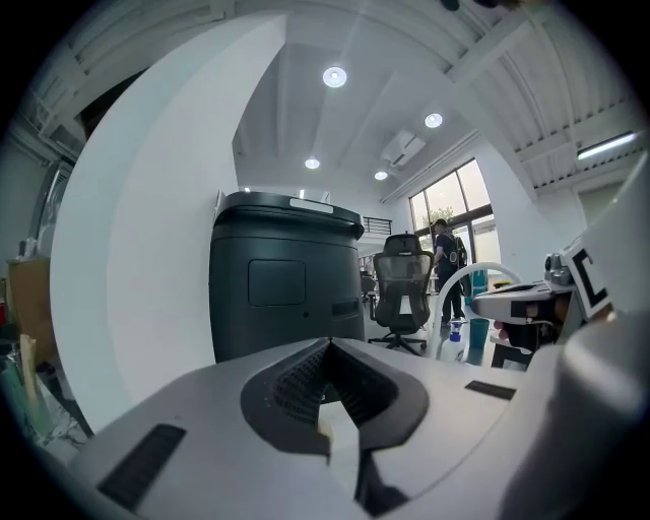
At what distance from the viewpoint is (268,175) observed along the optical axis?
5190 millimetres

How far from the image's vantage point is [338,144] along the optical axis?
4.629 meters

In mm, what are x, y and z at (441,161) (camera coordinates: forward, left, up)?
(3597, -3566, 3096)

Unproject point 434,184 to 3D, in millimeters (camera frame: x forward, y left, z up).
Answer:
(4595, -3956, 2841)

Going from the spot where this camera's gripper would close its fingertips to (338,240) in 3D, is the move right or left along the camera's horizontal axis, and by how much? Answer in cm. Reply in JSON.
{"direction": "right", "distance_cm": 3.6}

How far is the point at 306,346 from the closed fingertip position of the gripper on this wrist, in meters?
0.028

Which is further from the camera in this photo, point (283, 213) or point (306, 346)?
point (283, 213)

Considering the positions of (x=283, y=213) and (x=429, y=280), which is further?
(x=429, y=280)

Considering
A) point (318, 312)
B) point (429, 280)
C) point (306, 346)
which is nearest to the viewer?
point (306, 346)

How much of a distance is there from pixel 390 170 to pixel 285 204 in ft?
21.604

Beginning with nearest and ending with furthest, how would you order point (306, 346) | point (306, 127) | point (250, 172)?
point (306, 346)
point (306, 127)
point (250, 172)

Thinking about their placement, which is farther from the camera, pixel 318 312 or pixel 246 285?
pixel 318 312

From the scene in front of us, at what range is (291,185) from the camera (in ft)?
18.109

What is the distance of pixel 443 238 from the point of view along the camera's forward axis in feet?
6.000

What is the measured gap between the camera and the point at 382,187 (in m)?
6.219

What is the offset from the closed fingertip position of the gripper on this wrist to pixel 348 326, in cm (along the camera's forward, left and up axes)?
(39.3, -7.1, -17.0)

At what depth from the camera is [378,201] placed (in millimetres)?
6221

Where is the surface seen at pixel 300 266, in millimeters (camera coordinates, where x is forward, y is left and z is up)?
(440, 75, -14)

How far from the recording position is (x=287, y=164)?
5.231 metres

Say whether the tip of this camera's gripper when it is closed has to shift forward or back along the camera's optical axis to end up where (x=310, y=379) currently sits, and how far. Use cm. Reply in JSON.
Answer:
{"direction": "back", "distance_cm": 2.8}

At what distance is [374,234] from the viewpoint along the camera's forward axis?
6.300m

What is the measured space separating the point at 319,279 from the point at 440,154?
5.533 metres

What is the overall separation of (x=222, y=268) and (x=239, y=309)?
11.7 cm

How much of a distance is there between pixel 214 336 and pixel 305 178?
6265mm

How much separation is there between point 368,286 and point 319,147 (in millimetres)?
5078

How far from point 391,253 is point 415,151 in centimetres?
511.1

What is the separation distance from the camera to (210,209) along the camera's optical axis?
299mm
